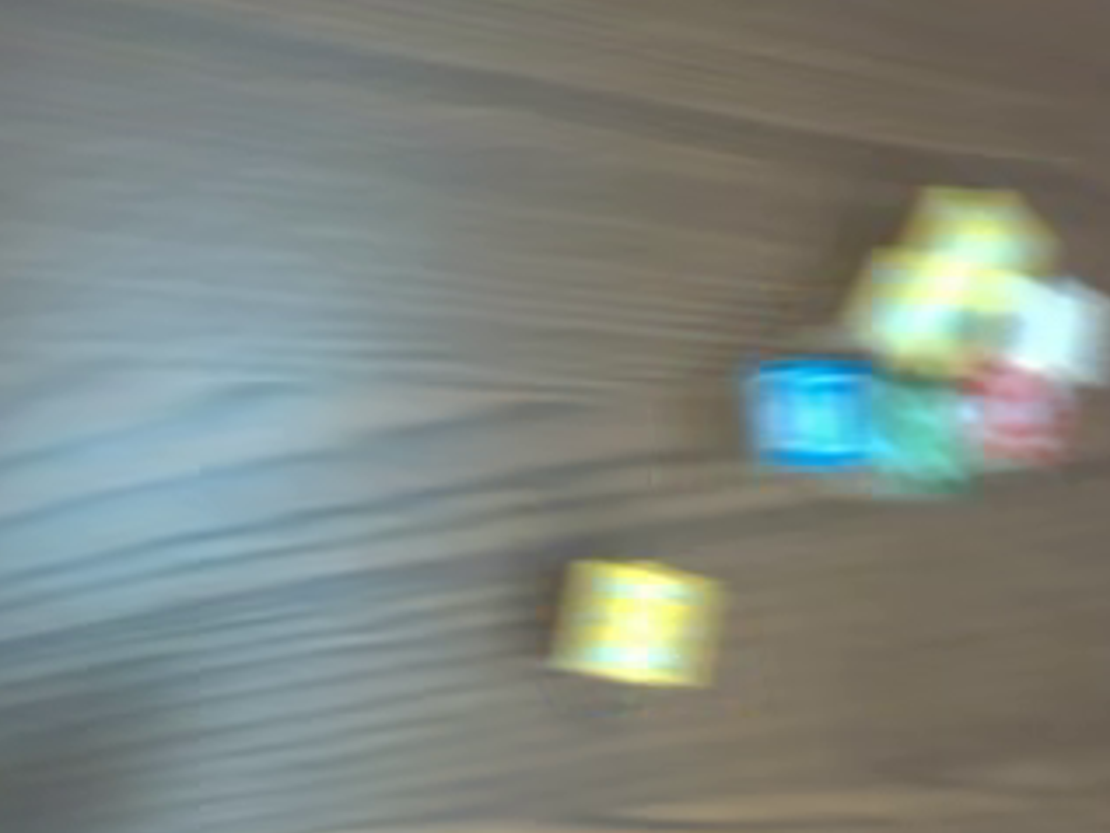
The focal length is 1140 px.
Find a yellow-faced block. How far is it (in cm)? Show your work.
Position in the image: (639, 631)
Endpoints: (628, 679), (650, 565)
Span in pixels = sqrt((650 - 628)**2 + (679 - 565)**2) = 116 px
True span ~ 3.1 cm
Depth = focal length * true span / span in pixels = 1140 * 3.1 / 116 = 30.5 cm
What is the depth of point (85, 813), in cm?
27.6
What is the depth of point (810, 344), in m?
0.370
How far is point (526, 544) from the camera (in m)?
0.327
